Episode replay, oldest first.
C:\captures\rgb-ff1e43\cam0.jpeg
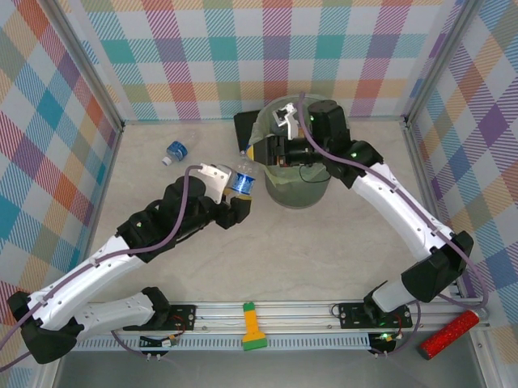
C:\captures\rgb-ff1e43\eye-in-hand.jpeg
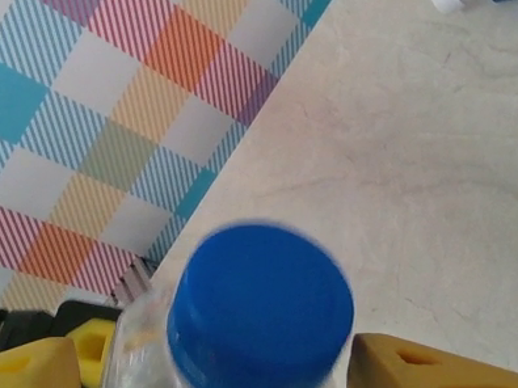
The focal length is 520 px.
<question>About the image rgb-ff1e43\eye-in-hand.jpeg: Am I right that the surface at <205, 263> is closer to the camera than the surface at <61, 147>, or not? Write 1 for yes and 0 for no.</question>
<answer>1</answer>
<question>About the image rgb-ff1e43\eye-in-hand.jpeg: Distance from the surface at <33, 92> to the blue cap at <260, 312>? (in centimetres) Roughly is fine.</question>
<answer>61</answer>
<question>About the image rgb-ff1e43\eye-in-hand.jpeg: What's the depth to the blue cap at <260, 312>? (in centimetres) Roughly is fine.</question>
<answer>8</answer>
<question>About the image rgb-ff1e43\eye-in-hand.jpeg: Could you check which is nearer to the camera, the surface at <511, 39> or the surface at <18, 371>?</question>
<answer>surface at <18, 371></answer>
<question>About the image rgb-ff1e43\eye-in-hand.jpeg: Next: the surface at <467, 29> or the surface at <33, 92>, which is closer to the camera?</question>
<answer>surface at <467, 29></answer>
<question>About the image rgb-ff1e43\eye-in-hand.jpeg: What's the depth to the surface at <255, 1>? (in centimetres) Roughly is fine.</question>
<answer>71</answer>
